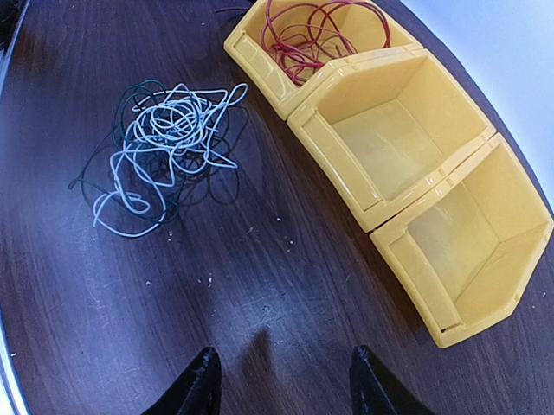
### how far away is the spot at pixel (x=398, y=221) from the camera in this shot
210 millimeters

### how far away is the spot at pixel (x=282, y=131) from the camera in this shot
281 millimeters

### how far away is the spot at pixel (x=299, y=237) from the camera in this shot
244 millimeters

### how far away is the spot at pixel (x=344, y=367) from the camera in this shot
209 millimeters

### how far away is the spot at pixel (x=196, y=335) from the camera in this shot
200 millimeters

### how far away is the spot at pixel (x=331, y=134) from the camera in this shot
233 millimeters

